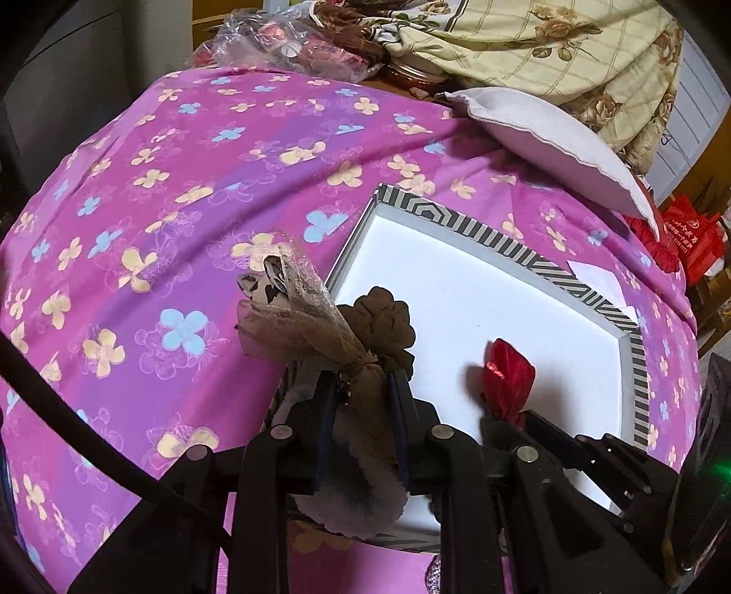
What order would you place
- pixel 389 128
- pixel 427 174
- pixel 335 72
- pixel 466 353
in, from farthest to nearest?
pixel 335 72
pixel 389 128
pixel 427 174
pixel 466 353

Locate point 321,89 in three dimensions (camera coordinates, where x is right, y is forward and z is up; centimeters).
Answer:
(-7.6, 37.3, 37.2)

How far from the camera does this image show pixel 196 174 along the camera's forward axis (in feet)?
0.768

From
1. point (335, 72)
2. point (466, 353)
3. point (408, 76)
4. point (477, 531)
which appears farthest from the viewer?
point (408, 76)

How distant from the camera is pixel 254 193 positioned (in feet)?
0.666

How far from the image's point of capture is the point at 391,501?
10.1cm

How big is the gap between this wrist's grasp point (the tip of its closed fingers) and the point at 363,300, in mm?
49

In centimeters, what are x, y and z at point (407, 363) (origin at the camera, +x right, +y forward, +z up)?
(2.2, 14.7, -3.0)

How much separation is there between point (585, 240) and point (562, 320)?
196mm

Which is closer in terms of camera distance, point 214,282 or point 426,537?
point 426,537

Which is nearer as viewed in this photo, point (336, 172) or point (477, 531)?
point (477, 531)

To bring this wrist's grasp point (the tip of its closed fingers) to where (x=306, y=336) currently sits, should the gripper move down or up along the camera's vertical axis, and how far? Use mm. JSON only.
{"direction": "up", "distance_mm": 23}

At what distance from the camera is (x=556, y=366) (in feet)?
0.667

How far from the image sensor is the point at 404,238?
0.230 m

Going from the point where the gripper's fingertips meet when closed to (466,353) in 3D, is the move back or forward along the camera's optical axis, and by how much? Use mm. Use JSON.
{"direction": "forward", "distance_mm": 63}

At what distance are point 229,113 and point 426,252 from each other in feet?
1.140

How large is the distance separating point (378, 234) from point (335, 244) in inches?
1.48

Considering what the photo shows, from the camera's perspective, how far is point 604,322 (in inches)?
9.04

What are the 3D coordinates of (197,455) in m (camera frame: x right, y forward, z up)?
(-0.048, 0.062, -0.043)

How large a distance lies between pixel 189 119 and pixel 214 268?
0.957 feet

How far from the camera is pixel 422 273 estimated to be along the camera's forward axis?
0.218m

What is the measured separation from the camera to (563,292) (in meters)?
0.226

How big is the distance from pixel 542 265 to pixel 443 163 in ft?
0.570

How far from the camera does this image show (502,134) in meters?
0.286

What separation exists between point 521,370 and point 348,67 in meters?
0.652

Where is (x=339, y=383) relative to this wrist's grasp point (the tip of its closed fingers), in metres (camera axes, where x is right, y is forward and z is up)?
(-0.011, -0.016, 0.003)

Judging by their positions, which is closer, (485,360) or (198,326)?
(198,326)
